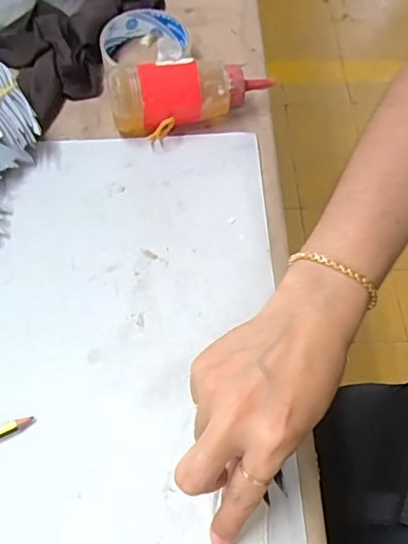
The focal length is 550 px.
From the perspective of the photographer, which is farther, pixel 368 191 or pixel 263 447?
pixel 368 191

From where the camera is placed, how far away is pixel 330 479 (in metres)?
0.44

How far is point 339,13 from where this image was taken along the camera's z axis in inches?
75.33

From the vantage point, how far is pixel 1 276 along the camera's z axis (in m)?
0.41

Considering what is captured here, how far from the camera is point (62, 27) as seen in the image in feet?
1.72

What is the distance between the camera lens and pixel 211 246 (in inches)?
16.76

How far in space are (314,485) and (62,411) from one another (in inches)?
6.61

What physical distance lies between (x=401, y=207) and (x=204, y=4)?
15.09 inches

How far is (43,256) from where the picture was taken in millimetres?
423

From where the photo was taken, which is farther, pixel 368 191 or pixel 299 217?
pixel 299 217

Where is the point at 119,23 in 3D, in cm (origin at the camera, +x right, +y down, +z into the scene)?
(-7.9, -23.0, 54.6)

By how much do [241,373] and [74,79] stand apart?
35.2cm

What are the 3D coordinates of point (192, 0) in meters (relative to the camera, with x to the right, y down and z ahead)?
(-0.012, -0.277, 0.606)

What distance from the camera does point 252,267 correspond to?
41.7 centimetres

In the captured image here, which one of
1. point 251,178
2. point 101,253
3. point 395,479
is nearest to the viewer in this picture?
point 395,479

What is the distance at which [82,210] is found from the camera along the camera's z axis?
0.45m

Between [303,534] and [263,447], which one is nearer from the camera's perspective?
[263,447]

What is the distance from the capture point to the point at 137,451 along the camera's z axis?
0.34 metres

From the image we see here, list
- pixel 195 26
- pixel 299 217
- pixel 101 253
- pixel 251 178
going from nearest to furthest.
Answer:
pixel 101 253
pixel 251 178
pixel 195 26
pixel 299 217

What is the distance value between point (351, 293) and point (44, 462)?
212 mm

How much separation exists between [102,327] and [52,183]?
14.5 centimetres

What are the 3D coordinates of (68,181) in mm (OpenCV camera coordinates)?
(-112, -73, 463)

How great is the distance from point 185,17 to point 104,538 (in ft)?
1.67
